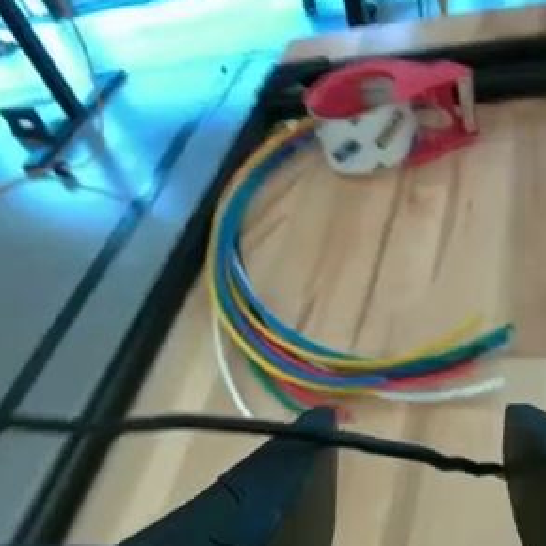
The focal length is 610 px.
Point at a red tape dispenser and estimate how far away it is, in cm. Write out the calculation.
Pixel: (392, 106)
Edges: (318, 124), (473, 99)
Span in pixels = √((473 - 318)² + (124 - 99)²) = 157 px
Real span ≈ 12.2 cm
Distance from the camera = focal length · real span / span in pixels = 610 · 12.2 / 157 = 47.4 cm
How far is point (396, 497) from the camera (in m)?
0.314
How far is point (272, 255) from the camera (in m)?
0.466
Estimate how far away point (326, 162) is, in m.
0.528
